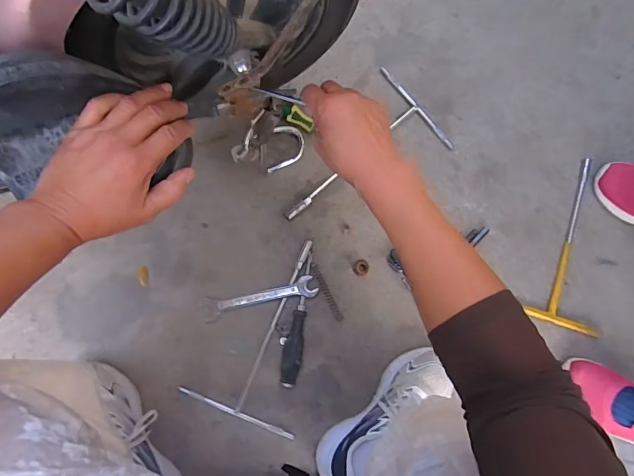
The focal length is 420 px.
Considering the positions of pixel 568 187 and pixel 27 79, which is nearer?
pixel 27 79

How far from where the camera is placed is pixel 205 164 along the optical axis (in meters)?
0.678

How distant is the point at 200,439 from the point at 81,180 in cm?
46.3

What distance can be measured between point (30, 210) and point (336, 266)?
457 millimetres

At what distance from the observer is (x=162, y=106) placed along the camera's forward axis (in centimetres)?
35.7

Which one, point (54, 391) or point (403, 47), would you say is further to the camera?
point (403, 47)

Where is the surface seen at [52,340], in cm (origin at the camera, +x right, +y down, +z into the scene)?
(-40.9, 15.9, 63.2)

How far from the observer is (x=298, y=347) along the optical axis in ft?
2.093

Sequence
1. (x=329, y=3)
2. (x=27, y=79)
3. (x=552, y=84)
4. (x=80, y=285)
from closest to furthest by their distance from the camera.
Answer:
(x=27, y=79) < (x=329, y=3) < (x=80, y=285) < (x=552, y=84)

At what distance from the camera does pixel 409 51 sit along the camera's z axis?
0.726 m

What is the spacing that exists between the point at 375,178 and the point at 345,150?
40mm

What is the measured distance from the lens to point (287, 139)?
0.678m

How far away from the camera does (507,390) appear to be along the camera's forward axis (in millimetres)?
320

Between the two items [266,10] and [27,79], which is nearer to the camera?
[27,79]

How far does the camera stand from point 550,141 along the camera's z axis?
0.722 meters

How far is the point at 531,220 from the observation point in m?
0.718

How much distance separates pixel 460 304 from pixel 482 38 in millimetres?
565

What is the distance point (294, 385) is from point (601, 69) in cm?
75.7

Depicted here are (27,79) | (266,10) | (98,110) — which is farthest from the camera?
(266,10)

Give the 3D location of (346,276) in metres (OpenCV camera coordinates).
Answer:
(0.048, 0.063, 0.684)

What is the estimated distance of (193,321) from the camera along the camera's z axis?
0.654m

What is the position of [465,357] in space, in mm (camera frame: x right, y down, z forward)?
(125, 100, 356)

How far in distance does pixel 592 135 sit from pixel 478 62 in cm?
23.2
